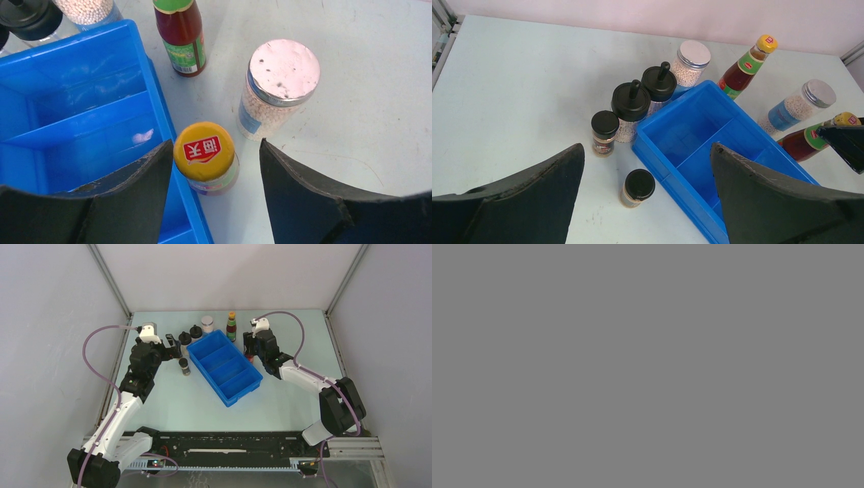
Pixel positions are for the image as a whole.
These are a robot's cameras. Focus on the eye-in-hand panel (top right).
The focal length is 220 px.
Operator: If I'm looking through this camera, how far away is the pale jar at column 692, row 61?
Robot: 360 mm
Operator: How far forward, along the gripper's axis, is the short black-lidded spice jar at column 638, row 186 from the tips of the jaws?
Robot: 37 mm
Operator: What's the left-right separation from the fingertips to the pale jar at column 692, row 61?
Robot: Right 73 mm
